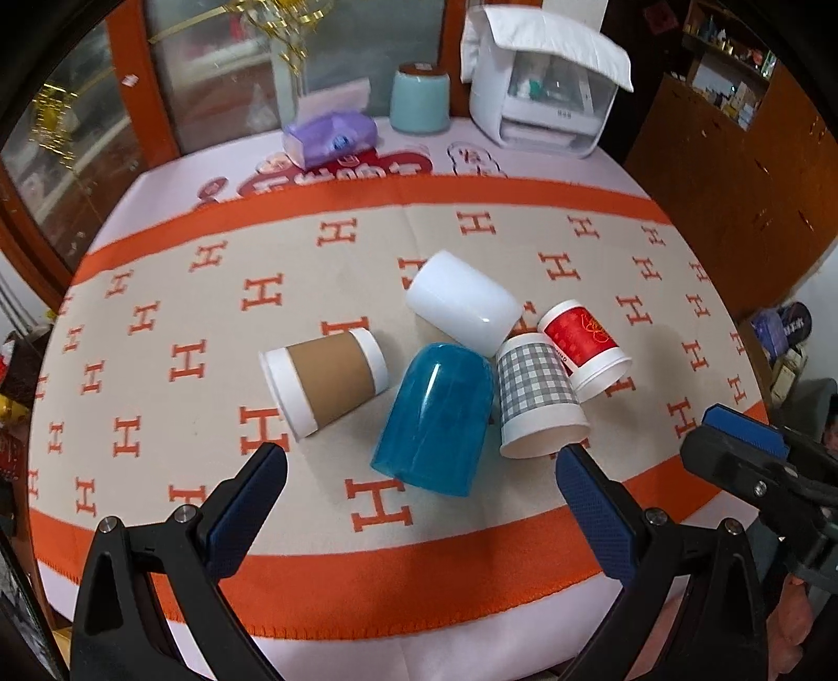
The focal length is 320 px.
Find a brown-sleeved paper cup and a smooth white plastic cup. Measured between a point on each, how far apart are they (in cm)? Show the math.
Brown-sleeved paper cup: pixel (324, 383), depth: about 22.4 cm
Smooth white plastic cup: pixel (461, 301), depth: about 26.4 cm
Offset in the image plane: about 12.1 cm
Depth offset = 26.4 - 22.4 = 4.0 cm
Total distance = sqrt(offset in the image plane^2 + depth offset^2) = sqrt(12.1^2 + 4.0^2) = 12.7 cm
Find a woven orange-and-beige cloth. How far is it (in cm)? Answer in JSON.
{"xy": [209, 294], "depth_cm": 30.8}
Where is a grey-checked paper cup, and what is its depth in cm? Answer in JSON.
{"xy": [539, 398], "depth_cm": 21.3}
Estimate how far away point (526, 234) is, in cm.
38.2
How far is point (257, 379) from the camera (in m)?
0.269
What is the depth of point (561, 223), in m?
0.402
